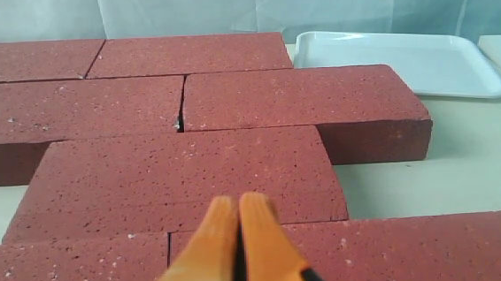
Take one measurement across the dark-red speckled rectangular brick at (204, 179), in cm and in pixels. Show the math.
Physical size ≈ 23.5 cm
Edge pixels: (26, 192), (333, 171)
Size in pixels = √((333 - 26)² + (192 - 171)²) = 308 px
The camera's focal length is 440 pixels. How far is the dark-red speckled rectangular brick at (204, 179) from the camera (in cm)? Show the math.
Depth = focal length · physical size / size in pixels = 440 · 23.5 / 308 = 33.6 cm
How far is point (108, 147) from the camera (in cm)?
37.9
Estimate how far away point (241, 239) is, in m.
0.096
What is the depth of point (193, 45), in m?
0.573
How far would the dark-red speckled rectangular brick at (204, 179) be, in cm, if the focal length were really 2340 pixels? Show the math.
Depth = focal length · physical size / size in pixels = 2340 · 23.5 / 308 = 178.5 cm
